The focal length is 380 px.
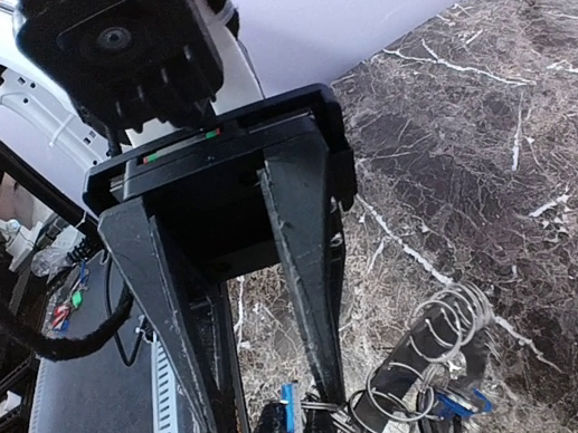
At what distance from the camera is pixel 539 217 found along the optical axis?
0.27m

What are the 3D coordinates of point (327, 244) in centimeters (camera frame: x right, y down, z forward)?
(1.1, 0.8, 10.9)

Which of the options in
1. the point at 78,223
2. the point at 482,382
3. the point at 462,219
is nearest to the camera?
the point at 482,382

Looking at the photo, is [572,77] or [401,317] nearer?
[401,317]

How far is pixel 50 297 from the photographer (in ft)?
2.54

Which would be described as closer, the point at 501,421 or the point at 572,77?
the point at 501,421

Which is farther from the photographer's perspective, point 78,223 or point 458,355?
point 78,223

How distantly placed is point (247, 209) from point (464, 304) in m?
0.21

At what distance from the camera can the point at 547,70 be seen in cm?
34.6

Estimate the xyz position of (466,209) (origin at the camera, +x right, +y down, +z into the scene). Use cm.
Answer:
(15.7, -0.7, 31.4)

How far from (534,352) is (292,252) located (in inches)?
8.30

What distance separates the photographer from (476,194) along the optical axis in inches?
12.47

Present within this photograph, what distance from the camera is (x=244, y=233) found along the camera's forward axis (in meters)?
0.15

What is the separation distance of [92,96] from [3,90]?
374mm

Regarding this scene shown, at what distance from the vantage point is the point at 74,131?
375mm

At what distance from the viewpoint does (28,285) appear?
3.22m

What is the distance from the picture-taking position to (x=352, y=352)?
11.65 inches

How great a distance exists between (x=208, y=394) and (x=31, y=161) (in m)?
0.71

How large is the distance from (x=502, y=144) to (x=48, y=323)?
2.847 feet

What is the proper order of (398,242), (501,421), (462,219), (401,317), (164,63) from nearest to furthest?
(164,63) → (501,421) → (401,317) → (462,219) → (398,242)

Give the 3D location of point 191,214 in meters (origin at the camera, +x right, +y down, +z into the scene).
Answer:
(-0.034, -0.001, 0.133)

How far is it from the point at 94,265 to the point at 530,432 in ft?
2.53

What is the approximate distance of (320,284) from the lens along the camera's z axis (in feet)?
0.34
